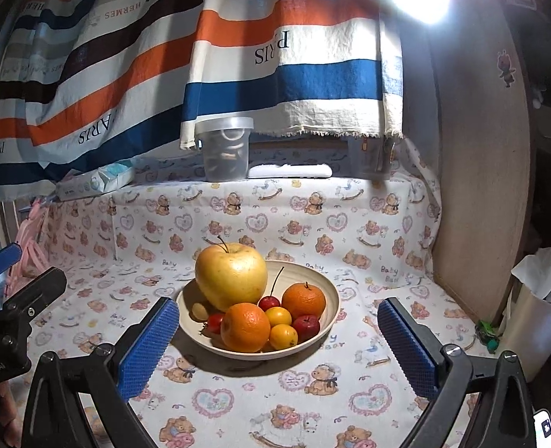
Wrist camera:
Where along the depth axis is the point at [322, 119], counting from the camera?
I'd say 31.9cm.
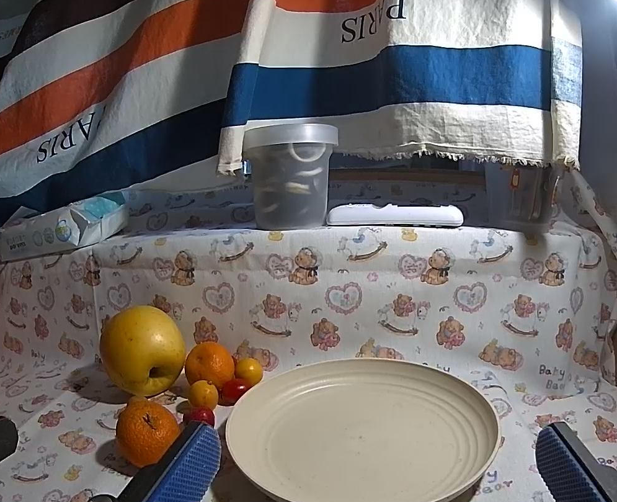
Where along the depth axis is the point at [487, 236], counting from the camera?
I'd say 35.5cm.
